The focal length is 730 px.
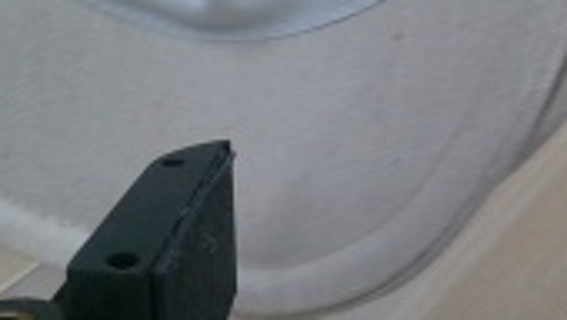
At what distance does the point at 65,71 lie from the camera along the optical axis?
0.17 m

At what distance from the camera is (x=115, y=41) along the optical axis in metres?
0.17

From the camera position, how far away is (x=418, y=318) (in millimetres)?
247

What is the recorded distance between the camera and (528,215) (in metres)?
0.27

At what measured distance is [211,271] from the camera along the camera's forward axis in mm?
95

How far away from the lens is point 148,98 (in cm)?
16.8

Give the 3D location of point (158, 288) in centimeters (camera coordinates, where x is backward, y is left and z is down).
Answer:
(-7.5, 1.2, 1.3)

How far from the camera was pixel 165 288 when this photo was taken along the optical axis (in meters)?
0.08

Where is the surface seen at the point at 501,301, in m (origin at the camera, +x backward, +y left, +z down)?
(-0.248, -0.078, 0.050)

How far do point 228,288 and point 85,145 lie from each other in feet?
0.26

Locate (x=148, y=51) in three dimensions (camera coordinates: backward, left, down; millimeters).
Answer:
(-170, 30, -24)

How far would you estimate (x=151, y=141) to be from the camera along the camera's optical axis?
166 millimetres

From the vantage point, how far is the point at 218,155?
0.10 meters
